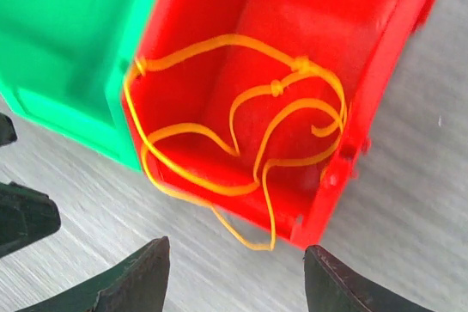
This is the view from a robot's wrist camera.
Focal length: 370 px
Would a 9 inches advance of the TCP along its approach vector fall short of the knot at pixel 276,88? No
How far should you strafe to line up with the knot at pixel 276,88, in inches? Count right as positive. 1.0
Sideways move to line up with the red bin at pixel 350,33, please. Report lengths in inches. Use signs: + is right. 2.7
How far should the end effector advance along its axis to be level with the red bin at pixel 350,33, in inches? 5.8
